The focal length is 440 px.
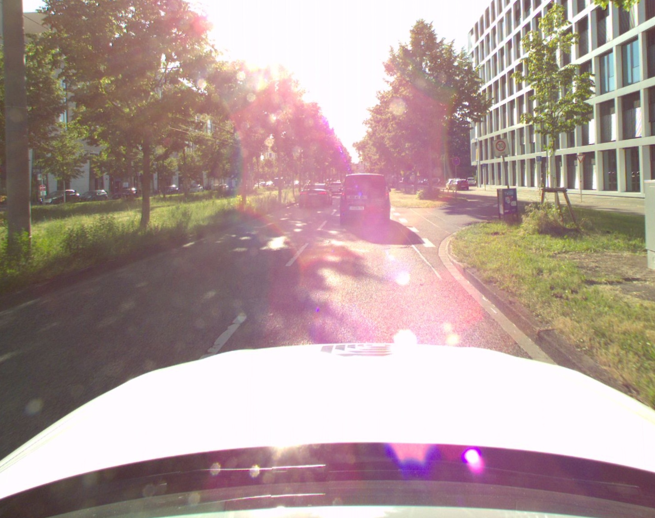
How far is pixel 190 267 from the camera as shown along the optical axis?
26.8ft

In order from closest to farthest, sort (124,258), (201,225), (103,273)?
(103,273), (124,258), (201,225)

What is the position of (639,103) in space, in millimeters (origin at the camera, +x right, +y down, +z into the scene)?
(19548, -9489, 25022)

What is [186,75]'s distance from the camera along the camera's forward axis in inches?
427

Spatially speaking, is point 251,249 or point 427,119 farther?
point 427,119

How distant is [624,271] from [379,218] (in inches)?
342

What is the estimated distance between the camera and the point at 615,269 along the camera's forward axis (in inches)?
257

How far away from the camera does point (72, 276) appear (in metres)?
7.02

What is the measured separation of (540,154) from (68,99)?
34.3 meters

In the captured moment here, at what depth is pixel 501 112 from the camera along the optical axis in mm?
50003

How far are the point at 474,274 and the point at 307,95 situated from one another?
27.1 m

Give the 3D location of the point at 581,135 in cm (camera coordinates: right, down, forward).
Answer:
(2006, -947, 3224)

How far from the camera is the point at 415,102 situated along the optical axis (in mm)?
27058

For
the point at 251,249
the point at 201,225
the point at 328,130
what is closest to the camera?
the point at 251,249

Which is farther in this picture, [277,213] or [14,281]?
[277,213]

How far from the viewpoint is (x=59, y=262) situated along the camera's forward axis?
7.37 meters

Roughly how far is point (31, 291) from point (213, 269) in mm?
2611

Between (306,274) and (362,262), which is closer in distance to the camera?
(306,274)

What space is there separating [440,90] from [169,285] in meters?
25.0

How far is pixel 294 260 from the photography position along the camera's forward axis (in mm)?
8575

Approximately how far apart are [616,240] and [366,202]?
7.12m

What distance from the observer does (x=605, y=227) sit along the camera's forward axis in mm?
11568

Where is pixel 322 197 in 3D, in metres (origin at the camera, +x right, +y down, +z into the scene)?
(-0.25, -3.36, 23.59)
